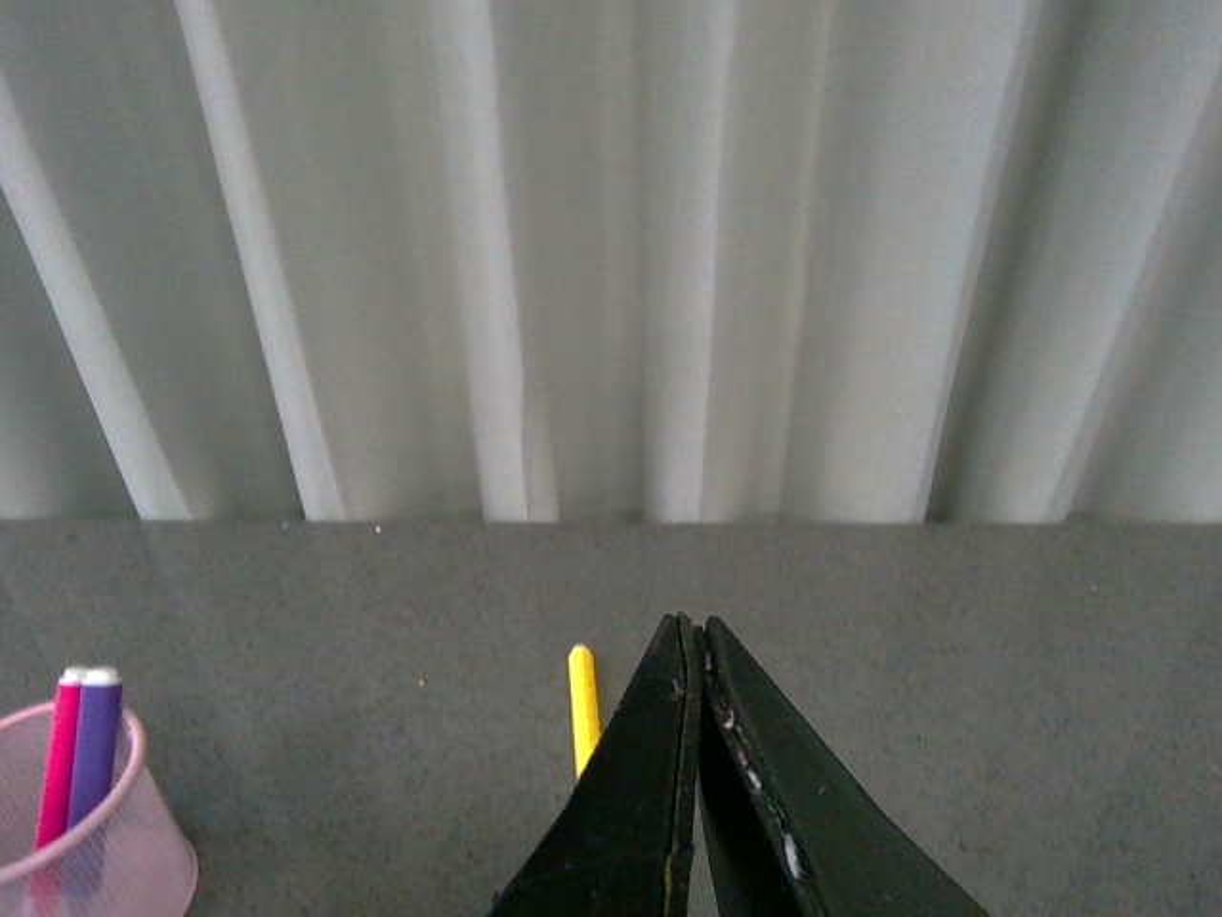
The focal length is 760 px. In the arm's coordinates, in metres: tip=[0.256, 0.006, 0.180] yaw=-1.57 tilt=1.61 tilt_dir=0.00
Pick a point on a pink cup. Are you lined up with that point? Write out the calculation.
Pink cup: pixel (104, 870)
Where the gripper would land if it went straight down: below the image
Gap right in the image ≈ -0.225 m
Gap up in the image ≈ 0.117 m
Image right, in the arm's axes = (cos(yaw), sin(yaw)) = (cos(-1.57), sin(-1.57)) = (0.001, -1.000)
Image up, in the arm's axes = (-sin(yaw), cos(yaw)) = (1.000, 0.001)
Move = gap right × image right + gap up × image up = -0.225 × (0.001, -1.000) + 0.117 × (1.000, 0.001) = (0.117, 0.225) m
Target = tip + move = (0.256, 0.006) + (0.117, 0.225) = (0.373, 0.231) m
Length of the move = √(0.117² + 0.225²) = 0.254 m
Lined up (within 0.02 m)? 0.254 ≥ 0.02, so no
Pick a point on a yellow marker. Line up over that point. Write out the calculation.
Yellow marker: pixel (585, 703)
Where the gripper would land if it went straight down: below the image
Gap right in the image ≈ -0.033 m
Gap up in the image ≈ 0.252 m
Image right, in the arm's axes = (cos(yaw), sin(yaw)) = (cos(-1.57), sin(-1.57)) = (0.001, -1.000)
Image up, in the arm's axes = (-sin(yaw), cos(yaw)) = (1.000, 0.001)
Move = gap right × image right + gap up × image up = -0.033 × (0.001, -1.000) + 0.252 × (1.000, 0.001) = (0.252, 0.033) m
Target = tip + move = (0.256, 0.006) + (0.252, 0.033) = (0.508, 0.039) m
Length of the move = √(0.252² + 0.033²) = 0.254 m
Lined up already (within 0.02 m)? 0.254 ≥ 0.02, so no
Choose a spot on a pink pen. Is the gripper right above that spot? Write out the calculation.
Pink pen: pixel (60, 757)
Where the gripper would land if it went straight down: below the image
Gap right in the image ≈ -0.249 m
Gap up in the image ≈ 0.145 m
Image right, in the arm's axes = (cos(yaw), sin(yaw)) = (cos(-1.57), sin(-1.57)) = (0.001, -1.000)
Image up, in the arm's axes = (-sin(yaw), cos(yaw)) = (1.000, 0.001)
Move = gap right × image right + gap up × image up = -0.249 × (0.001, -1.000) + 0.145 × (1.000, 0.001) = (0.145, 0.249) m
Target = tip + move = (0.256, 0.006) + (0.145, 0.249) = (0.401, 0.255) m
Length of the move = √(0.145² + 0.249²) = 0.288 m
Lined up (within 0.02 m)? 0.288 ≥ 0.02, so no
